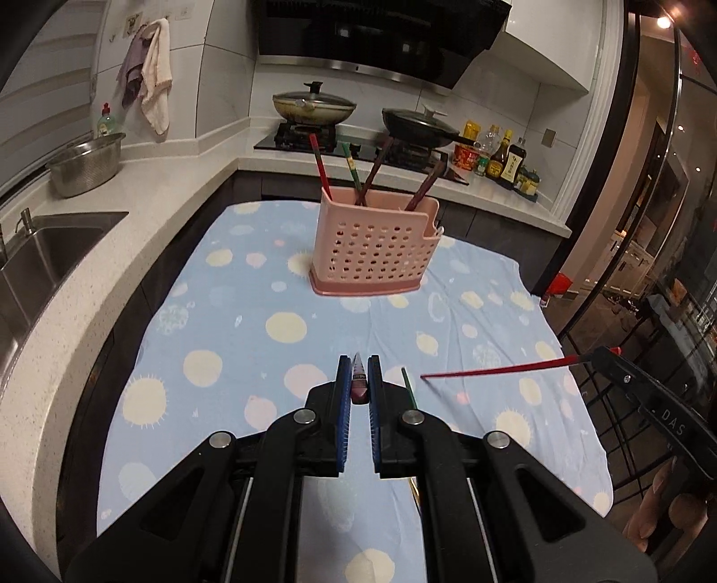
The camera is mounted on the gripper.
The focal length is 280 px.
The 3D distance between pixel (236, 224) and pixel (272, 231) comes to 3.1 in.
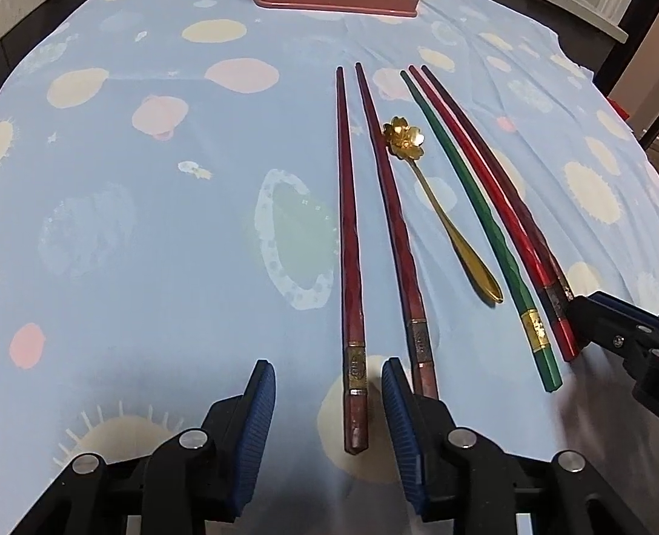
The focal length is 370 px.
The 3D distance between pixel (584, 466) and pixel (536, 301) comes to 4.7 in.
